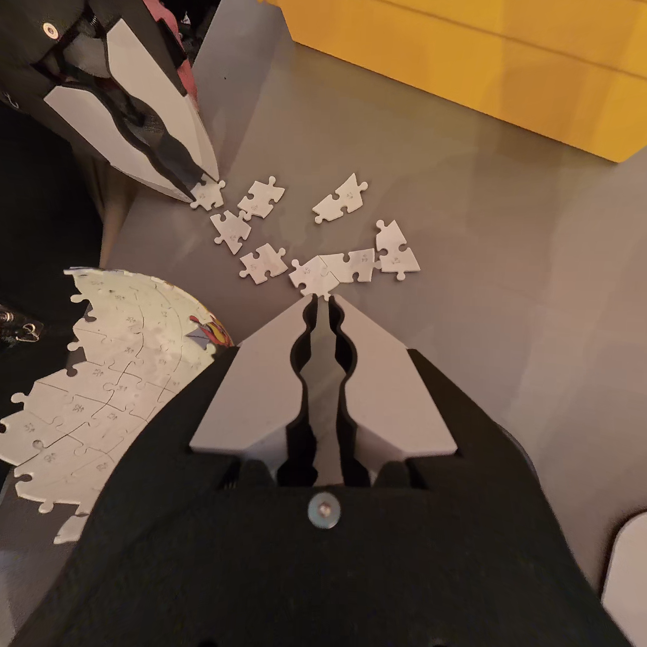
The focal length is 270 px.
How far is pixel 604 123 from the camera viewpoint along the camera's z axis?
0.508 ft

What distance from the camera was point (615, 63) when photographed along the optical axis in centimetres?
12.9

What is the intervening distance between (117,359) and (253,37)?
0.299 metres

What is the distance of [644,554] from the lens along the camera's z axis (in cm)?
14.1

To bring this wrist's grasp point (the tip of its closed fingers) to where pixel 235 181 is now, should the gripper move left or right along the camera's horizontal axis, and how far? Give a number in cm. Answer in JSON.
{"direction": "left", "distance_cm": 7.5}

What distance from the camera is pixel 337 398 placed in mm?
188

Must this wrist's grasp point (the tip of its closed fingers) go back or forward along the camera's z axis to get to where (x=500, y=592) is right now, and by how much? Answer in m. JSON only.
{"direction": "back", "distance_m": 0.112}

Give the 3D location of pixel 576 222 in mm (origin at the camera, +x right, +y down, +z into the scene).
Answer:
(159, -64, 171)

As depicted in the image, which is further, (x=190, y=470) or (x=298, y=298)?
(x=298, y=298)

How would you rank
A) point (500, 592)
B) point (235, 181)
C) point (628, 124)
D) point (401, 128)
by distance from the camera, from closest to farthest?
point (500, 592) → point (628, 124) → point (401, 128) → point (235, 181)

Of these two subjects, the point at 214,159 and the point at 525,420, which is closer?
the point at 525,420

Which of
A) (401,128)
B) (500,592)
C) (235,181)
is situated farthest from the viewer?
(235,181)

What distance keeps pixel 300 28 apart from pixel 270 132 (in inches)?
3.16

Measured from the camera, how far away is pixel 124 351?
19.8cm

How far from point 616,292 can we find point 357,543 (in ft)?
0.699

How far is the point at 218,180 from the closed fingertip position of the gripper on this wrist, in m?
0.160

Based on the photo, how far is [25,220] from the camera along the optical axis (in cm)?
20.4

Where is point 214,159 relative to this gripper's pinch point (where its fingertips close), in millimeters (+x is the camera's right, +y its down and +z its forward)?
(-87, -115, 62)

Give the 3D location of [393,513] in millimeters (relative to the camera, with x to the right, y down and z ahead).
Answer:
(13, 34, 49)

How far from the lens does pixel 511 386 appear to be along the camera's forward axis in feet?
0.549

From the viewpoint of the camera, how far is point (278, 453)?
0.228 ft

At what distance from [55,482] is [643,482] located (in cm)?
32.5

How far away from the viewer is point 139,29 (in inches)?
6.12

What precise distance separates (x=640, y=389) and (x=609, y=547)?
0.088 metres

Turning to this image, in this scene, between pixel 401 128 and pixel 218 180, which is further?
pixel 218 180

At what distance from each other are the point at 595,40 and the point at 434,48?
0.083 metres

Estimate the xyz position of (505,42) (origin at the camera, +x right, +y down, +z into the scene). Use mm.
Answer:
(98, -151, 146)
